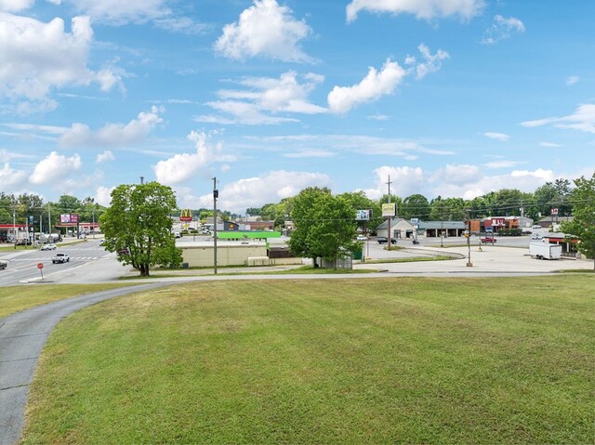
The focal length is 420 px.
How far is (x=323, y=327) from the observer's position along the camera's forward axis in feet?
51.9

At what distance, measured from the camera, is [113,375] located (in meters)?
11.5

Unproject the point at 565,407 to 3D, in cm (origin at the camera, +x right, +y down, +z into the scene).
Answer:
(564, 389, 880)

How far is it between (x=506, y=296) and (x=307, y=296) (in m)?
10.7

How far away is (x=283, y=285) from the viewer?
30.9m

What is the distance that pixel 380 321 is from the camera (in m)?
16.5

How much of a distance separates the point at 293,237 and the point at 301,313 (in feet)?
134

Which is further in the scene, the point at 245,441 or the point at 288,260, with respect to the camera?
the point at 288,260

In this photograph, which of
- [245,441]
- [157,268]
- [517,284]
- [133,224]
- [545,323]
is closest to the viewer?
[245,441]

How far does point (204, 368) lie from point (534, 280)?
2874cm

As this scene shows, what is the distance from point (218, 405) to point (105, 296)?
2082 cm

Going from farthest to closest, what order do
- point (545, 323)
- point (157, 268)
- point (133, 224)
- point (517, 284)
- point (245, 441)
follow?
point (157, 268) > point (133, 224) > point (517, 284) > point (545, 323) > point (245, 441)

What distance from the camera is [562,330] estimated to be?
567 inches

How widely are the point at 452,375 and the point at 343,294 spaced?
1477cm

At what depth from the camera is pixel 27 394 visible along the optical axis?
10750 mm

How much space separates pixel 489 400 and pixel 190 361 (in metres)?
7.99

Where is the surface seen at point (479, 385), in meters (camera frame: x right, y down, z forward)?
(4.34, 3.88, 9.98)

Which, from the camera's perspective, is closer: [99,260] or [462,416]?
[462,416]

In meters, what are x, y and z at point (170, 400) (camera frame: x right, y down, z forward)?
(-2.95, 4.15, 9.72)

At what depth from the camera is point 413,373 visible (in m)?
10.7

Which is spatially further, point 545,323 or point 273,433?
point 545,323

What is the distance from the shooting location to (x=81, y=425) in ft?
29.2

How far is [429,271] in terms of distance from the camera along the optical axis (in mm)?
46812
